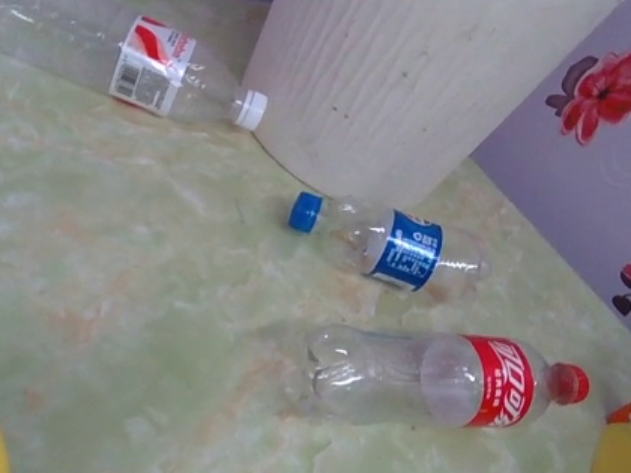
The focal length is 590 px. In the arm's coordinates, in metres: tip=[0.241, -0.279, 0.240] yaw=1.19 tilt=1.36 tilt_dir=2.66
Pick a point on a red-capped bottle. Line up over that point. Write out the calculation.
Red-capped bottle: pixel (442, 382)
Where the gripper would land: below the image
Offset right in the image ≈ 0.178 m
Offset up in the image ≈ 0.156 m
Image right, in the arm's axes = (cos(yaw), sin(yaw)) = (cos(1.19), sin(1.19)) = (0.372, 0.928)
Image up, in the arm's axes = (-sin(yaw), cos(yaw)) = (-0.928, 0.372)
Move = offset right · image right + offset up · image up = 0.178 · (0.372, 0.928) + 0.156 · (-0.928, 0.372) = (-0.079, 0.223) m
Goal = tip + move = (0.241, -0.279) + (-0.079, 0.223) = (0.162, -0.056) m
Length of the move = √((-0.079)² + 0.223²) = 0.237 m
Lined up before the move (within 0.02 m)? 0.237 ≥ 0.02, so no
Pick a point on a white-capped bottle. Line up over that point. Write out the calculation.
White-capped bottle: pixel (134, 48)
Where the gripper would land: below the image
Offset right in the image ≈ -0.065 m
Offset up in the image ≈ 0.368 m
Image right, in the arm's axes = (cos(yaw), sin(yaw)) = (cos(1.19), sin(1.19)) = (0.372, 0.928)
Image up, in the arm's axes = (-sin(yaw), cos(yaw)) = (-0.928, 0.372)
Move = offset right · image right + offset up · image up = -0.065 · (0.372, 0.928) + 0.368 · (-0.928, 0.372) = (-0.366, 0.077) m
Goal = tip + move = (0.241, -0.279) + (-0.366, 0.077) = (-0.125, -0.202) m
Length of the move = √((-0.366)² + 0.077²) = 0.374 m
Lined up before the move (within 0.02 m)? 0.374 ≥ 0.02, so no
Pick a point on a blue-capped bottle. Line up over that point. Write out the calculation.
Blue-capped bottle: pixel (392, 247)
Where the gripper would land: below the image
Offset right in the image ≈ 0.157 m
Offset up in the image ≈ 0.269 m
Image right, in the arm's axes = (cos(yaw), sin(yaw)) = (cos(1.19), sin(1.19)) = (0.372, 0.928)
Image up, in the arm's axes = (-sin(yaw), cos(yaw)) = (-0.928, 0.372)
Move = offset right · image right + offset up · image up = 0.157 · (0.372, 0.928) + 0.269 · (-0.928, 0.372) = (-0.191, 0.246) m
Goal = tip + move = (0.241, -0.279) + (-0.191, 0.246) = (0.050, -0.033) m
Length of the move = √((-0.191)² + 0.246²) = 0.311 m
Lined up before the move (within 0.02 m)? 0.311 ≥ 0.02, so no
